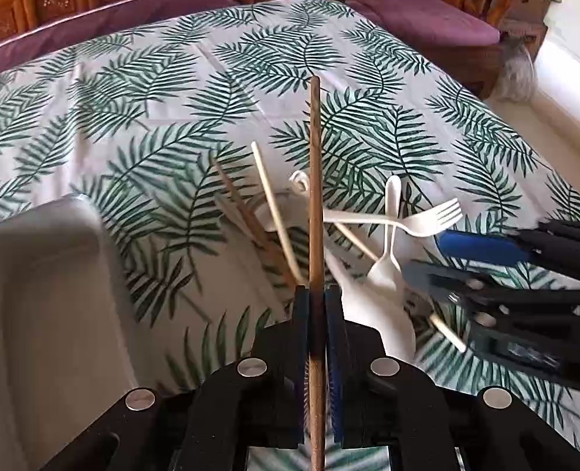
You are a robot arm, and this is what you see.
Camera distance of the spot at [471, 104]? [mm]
415
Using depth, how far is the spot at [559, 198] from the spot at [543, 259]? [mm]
232
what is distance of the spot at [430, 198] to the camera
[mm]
307
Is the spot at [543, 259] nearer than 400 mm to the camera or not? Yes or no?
Yes.
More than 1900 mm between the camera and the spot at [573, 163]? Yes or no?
No.
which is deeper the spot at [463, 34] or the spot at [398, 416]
spot at [463, 34]
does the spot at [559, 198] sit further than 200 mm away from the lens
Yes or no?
Yes.
